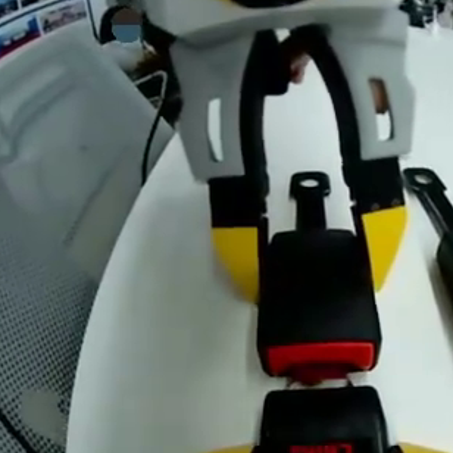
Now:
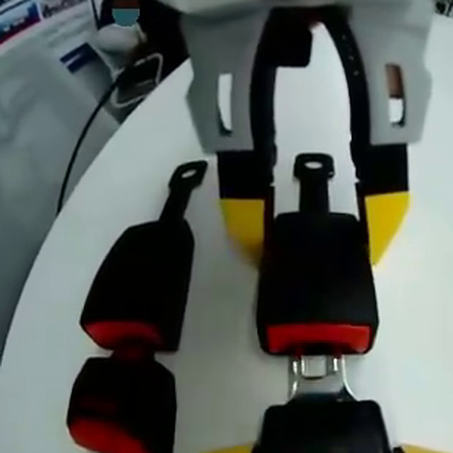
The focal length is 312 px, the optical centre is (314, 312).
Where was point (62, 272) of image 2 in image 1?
[150, 285]
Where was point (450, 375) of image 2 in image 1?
out of view
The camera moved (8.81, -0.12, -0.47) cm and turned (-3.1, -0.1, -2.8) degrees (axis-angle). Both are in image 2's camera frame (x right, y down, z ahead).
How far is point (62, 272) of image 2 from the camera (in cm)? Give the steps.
Match in image 1: (150, 285)
Lens distortion: too large to triangulate
Estimated depth ≈ 17.3 cm
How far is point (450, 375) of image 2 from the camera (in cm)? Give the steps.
Match in image 1: out of view, so can't triangulate
Estimated depth ≈ 14.1 cm
